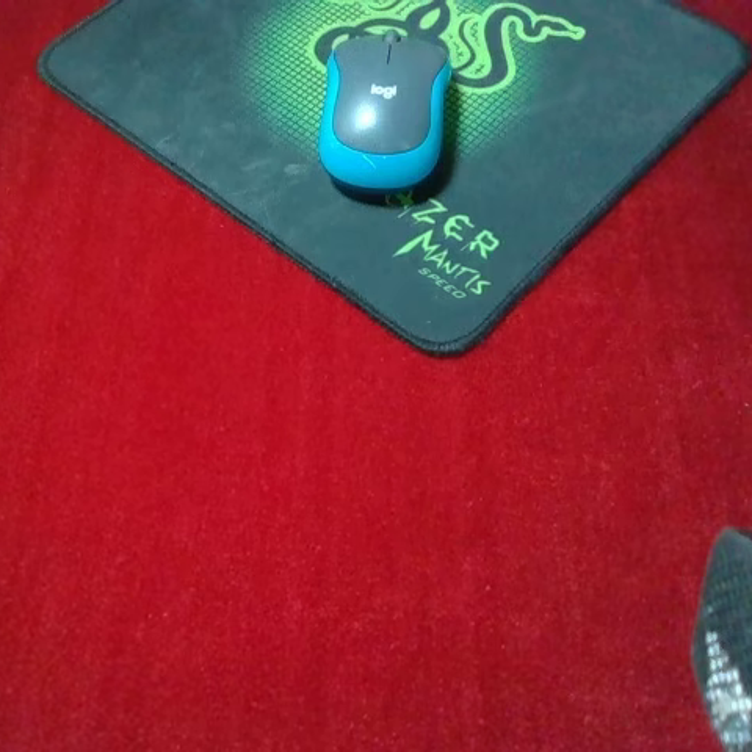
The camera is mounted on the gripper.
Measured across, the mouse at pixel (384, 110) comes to 5 centimetres.
